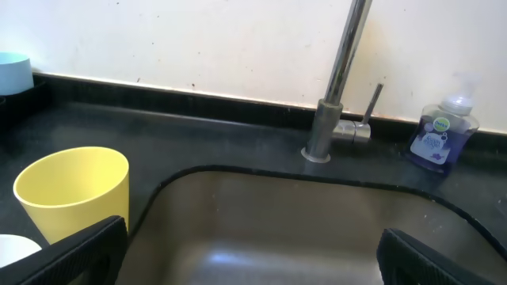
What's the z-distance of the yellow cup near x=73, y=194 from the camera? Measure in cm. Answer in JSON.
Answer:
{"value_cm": 23.2}
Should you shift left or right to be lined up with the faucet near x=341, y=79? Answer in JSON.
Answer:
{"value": "right"}
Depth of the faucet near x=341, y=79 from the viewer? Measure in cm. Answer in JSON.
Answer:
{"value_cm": 35.0}
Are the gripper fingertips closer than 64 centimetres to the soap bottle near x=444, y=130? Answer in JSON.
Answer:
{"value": true}
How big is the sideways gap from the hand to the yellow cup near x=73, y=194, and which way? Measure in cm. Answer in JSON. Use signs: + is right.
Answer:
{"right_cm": -16.4}
